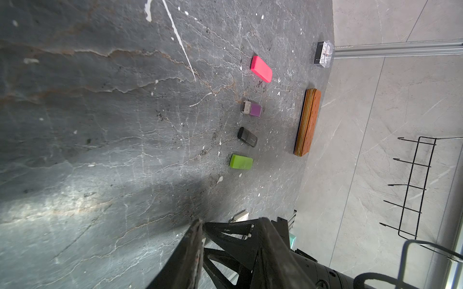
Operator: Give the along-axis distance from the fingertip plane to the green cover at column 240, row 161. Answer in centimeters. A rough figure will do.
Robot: 14 centimeters
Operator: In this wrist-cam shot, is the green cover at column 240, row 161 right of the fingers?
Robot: yes
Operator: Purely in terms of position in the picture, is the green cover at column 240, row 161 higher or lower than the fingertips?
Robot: higher
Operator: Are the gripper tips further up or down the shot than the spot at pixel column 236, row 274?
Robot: up
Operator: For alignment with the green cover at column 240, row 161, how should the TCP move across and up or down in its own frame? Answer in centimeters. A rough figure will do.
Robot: right: 1 centimeter, down: 5 centimeters
